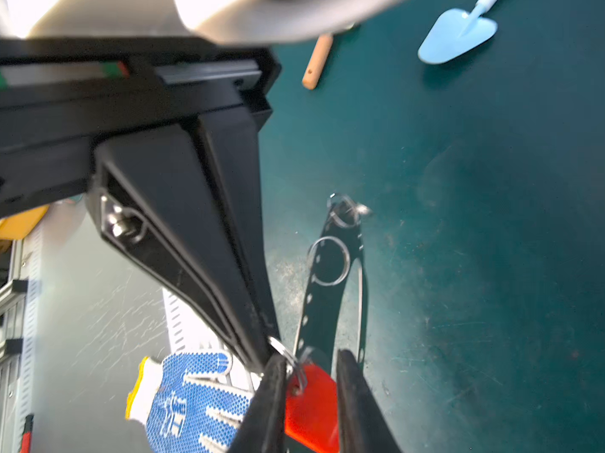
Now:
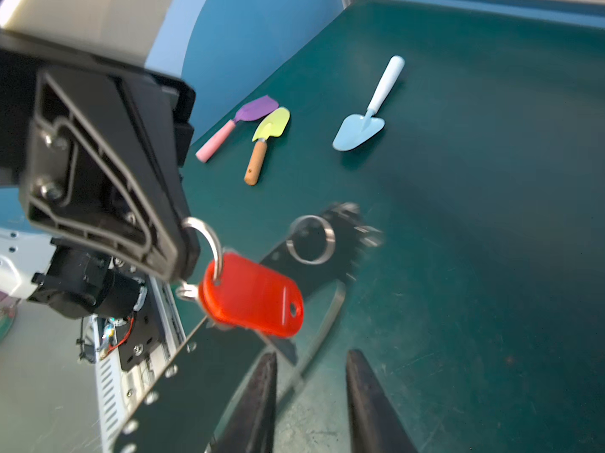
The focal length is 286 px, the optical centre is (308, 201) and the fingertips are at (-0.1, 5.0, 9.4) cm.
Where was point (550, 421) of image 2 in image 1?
[601, 422]
